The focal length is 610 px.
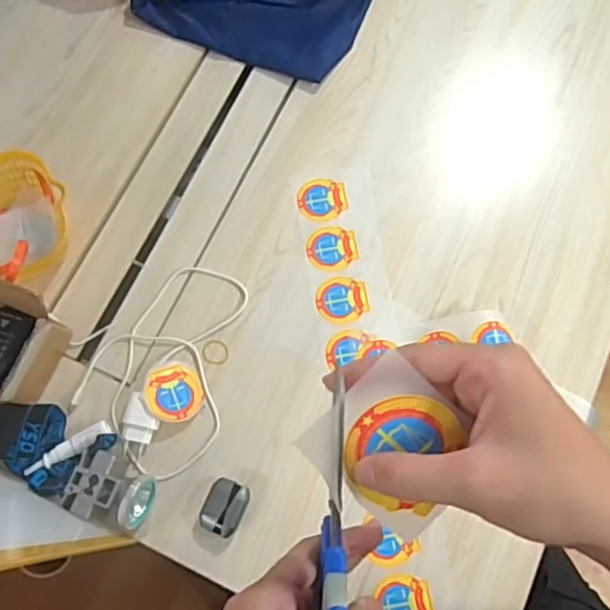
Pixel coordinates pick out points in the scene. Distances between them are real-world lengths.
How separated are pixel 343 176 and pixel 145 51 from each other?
0.37 m

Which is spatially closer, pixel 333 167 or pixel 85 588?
pixel 333 167

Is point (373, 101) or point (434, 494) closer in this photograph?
point (434, 494)

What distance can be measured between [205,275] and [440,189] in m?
0.34

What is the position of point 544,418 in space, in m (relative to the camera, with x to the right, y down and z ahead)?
(0.112, 0.053, 0.284)

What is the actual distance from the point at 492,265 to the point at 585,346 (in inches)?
6.07

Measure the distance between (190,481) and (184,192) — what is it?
1.277ft

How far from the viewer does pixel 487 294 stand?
786 mm

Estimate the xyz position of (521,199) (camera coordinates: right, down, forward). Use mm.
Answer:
(293, -143, 824)

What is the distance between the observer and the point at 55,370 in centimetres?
76.1

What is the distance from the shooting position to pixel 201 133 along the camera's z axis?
2.888 feet

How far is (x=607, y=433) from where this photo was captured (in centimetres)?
145.1

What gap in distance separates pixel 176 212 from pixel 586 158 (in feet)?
1.87

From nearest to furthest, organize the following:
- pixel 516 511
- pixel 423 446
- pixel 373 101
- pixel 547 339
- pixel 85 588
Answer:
pixel 516 511 → pixel 423 446 → pixel 547 339 → pixel 373 101 → pixel 85 588

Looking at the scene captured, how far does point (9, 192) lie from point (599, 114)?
2.749 ft

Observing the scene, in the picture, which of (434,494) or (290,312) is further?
(290,312)

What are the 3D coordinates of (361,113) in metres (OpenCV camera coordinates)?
(0.082, -0.276, 0.873)

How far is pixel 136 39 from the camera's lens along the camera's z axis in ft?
3.03

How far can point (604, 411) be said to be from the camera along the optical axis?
1.50 metres

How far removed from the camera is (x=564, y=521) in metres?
0.27

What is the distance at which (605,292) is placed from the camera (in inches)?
31.10

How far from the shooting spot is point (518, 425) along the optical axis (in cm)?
28.1

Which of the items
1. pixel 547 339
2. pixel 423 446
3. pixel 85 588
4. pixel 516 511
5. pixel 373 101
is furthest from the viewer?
pixel 85 588
